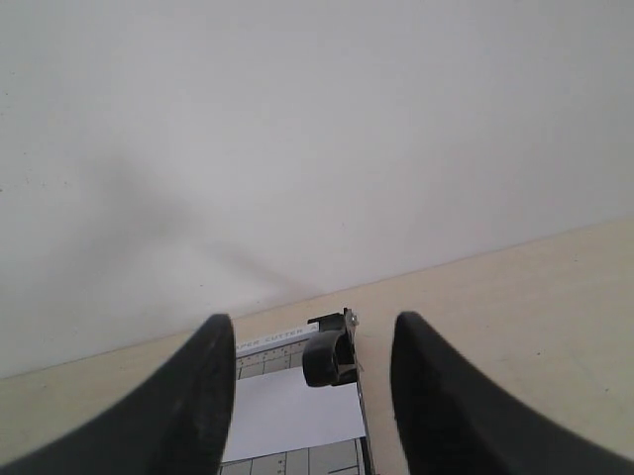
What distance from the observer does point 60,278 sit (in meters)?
0.691

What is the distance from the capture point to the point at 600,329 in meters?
0.488

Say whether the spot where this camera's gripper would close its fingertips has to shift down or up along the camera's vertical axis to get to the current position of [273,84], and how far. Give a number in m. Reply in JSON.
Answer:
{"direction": "up", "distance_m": 0.188}

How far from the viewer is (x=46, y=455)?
0.208 ft

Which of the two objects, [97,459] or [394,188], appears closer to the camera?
[97,459]

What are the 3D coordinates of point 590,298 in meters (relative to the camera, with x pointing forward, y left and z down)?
(0.535, -0.299, 0.090)

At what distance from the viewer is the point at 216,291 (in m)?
0.703

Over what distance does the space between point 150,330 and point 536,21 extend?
0.653m

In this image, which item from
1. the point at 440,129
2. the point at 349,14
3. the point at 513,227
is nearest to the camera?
the point at 349,14

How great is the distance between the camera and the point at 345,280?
69.7 cm

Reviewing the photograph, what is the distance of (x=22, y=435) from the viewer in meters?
0.607

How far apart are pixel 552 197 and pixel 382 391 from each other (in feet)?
1.151

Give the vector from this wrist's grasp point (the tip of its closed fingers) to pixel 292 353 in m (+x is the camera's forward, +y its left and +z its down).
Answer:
(0.420, 0.024, 0.121)

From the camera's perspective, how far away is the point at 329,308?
67.3 centimetres

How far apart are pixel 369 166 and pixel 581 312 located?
28.9 centimetres

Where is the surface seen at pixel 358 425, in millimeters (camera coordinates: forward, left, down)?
(422, -37, 180)

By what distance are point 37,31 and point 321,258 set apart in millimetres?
439

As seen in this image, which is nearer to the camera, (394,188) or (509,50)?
(509,50)

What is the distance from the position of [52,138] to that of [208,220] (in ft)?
0.698

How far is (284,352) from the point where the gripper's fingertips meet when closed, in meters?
0.442

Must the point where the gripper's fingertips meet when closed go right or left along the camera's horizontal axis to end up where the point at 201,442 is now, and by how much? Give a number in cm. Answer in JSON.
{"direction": "left", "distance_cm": 2.0}

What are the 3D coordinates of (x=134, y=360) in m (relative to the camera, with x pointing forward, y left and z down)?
(0.698, 0.257, 0.206)

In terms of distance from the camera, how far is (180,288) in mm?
700

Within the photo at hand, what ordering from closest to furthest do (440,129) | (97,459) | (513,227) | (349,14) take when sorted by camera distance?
(97,459), (349,14), (440,129), (513,227)

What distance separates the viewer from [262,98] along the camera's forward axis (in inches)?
23.22

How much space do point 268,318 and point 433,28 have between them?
43.4cm

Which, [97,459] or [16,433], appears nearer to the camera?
[97,459]
